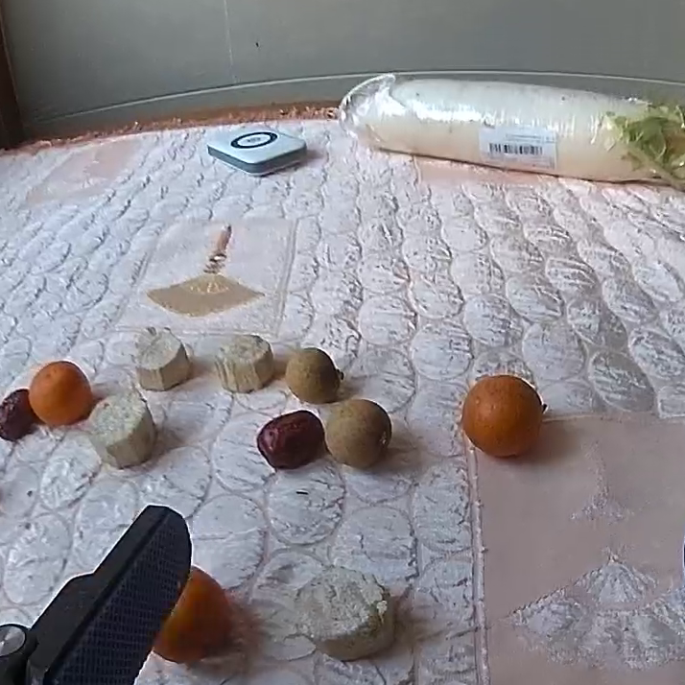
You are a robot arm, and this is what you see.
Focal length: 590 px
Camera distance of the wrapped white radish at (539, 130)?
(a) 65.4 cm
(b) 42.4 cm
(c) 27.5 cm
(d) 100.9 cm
b
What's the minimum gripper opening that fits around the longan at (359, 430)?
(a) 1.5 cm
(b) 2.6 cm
b
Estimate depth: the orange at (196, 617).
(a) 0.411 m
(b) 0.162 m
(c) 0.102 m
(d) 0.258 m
b
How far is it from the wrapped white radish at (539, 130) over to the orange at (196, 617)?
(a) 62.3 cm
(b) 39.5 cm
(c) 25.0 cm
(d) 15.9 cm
b
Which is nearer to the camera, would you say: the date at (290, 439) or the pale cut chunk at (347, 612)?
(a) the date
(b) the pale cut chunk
b
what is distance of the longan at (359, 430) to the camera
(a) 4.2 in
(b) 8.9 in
b
